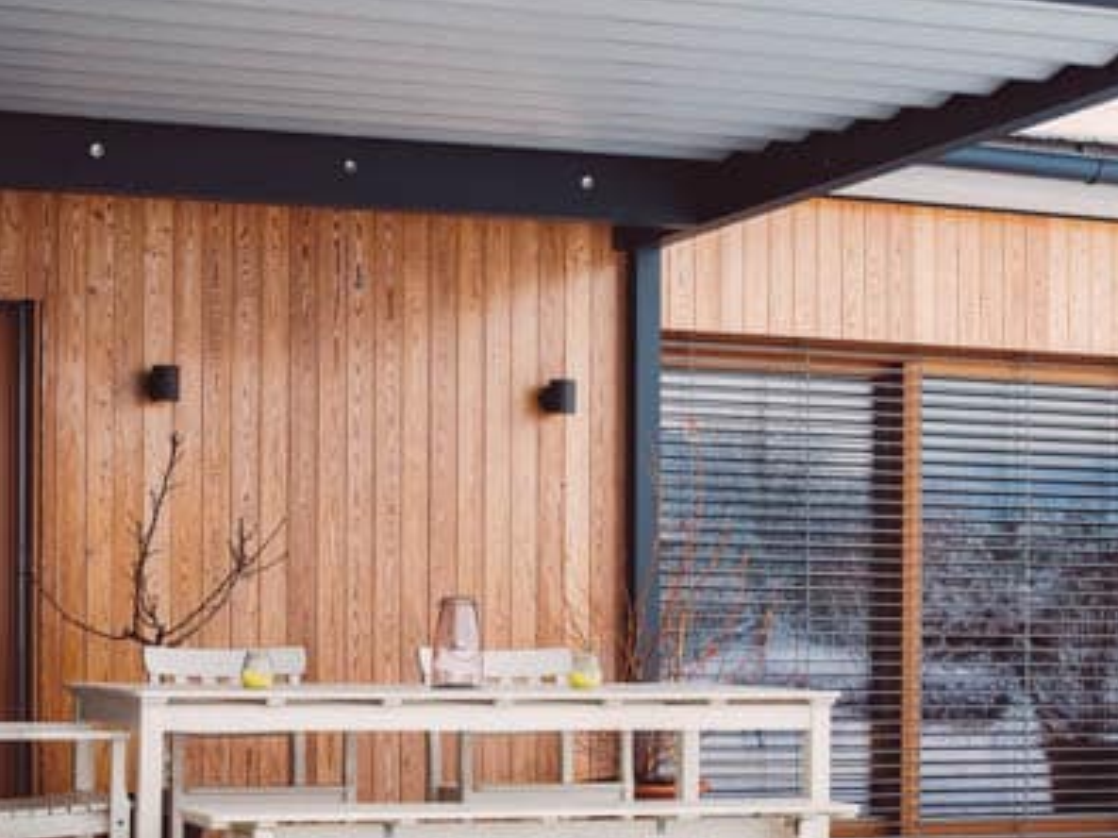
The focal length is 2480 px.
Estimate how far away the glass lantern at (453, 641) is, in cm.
718.4
